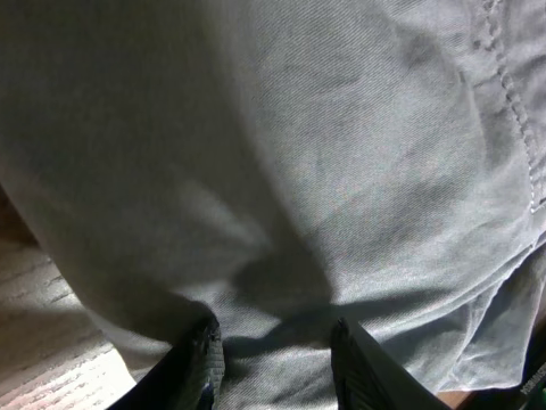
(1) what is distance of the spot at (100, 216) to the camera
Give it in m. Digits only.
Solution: 0.069
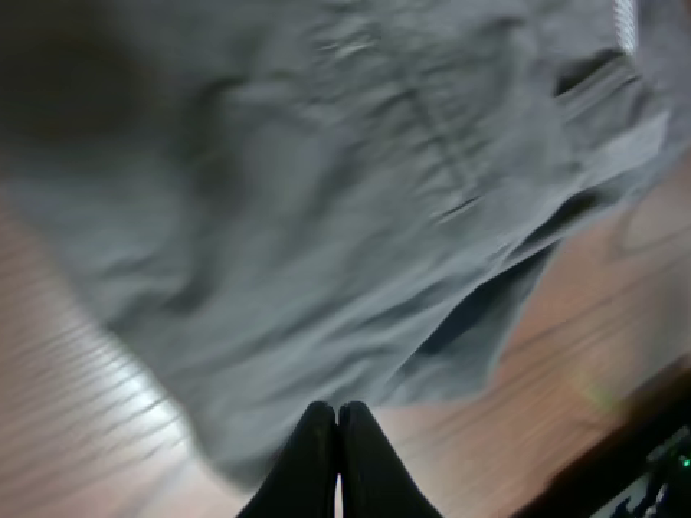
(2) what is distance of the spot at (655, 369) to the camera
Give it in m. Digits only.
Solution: 0.355
